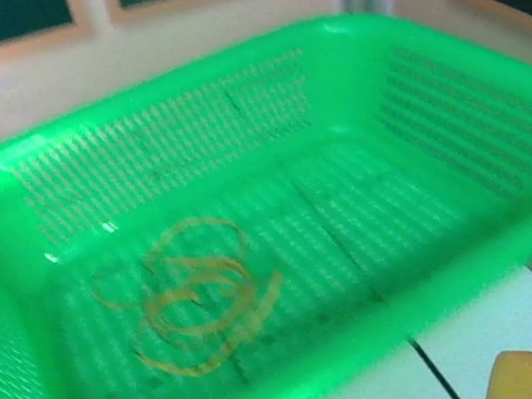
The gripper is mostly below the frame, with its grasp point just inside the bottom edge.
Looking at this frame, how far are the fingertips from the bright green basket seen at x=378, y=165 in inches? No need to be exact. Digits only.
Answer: 14
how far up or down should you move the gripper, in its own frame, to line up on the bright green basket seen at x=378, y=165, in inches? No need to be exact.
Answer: 4 down
